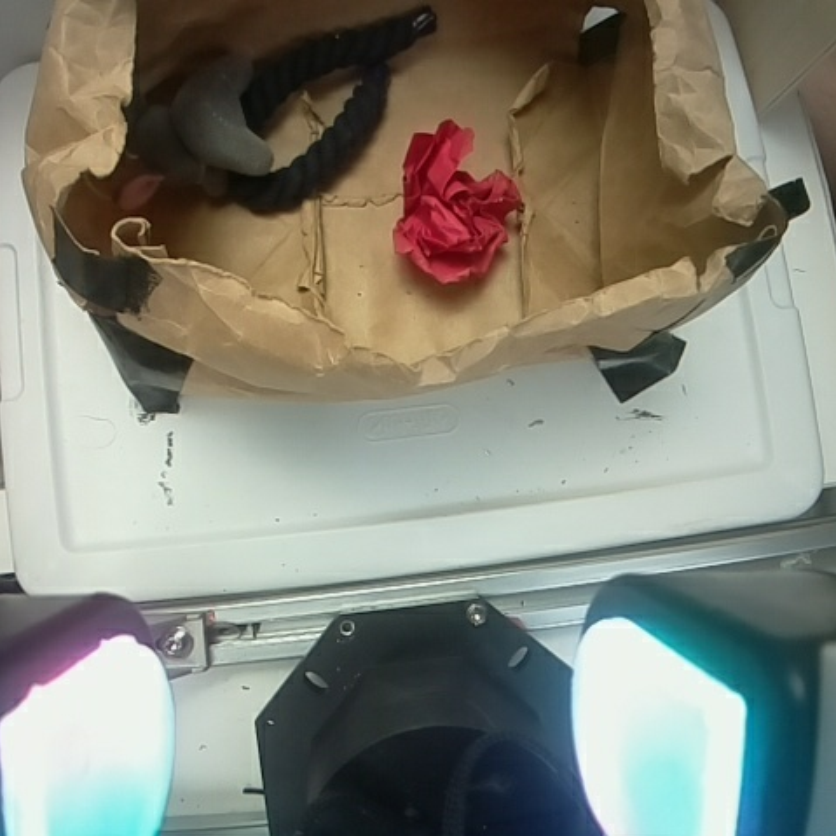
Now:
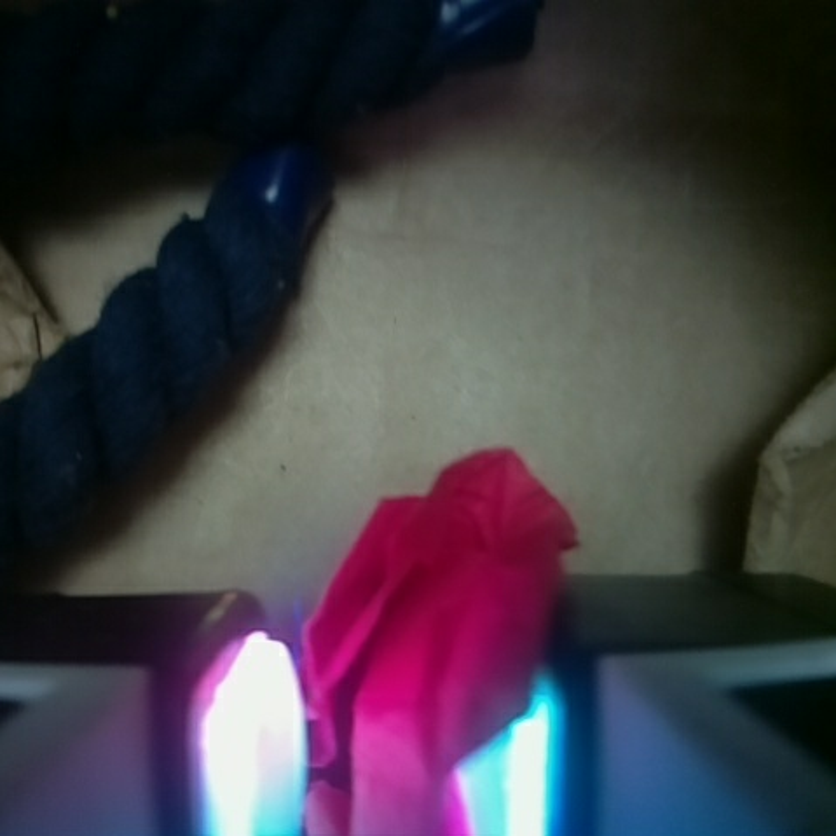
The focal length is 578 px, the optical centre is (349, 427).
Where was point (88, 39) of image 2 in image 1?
[332, 44]
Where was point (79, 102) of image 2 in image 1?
[332, 59]
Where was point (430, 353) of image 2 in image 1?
[424, 114]
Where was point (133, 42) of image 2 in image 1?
[343, 43]
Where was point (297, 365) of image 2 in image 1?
[389, 123]
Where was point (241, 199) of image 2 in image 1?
[369, 80]
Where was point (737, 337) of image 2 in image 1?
[510, 96]
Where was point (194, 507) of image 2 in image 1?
[368, 163]
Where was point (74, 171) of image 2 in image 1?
[318, 82]
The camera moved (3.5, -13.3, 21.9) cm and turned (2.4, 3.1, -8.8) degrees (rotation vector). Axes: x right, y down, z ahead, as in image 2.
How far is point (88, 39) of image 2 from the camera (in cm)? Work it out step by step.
Match in image 1: (332, 44)
Lens distortion: too large to triangulate
Estimated depth: about 6.2 cm
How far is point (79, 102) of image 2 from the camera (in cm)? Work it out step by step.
Match in image 1: (332, 59)
Lens distortion: too large to triangulate
Estimated depth: about 6.4 cm
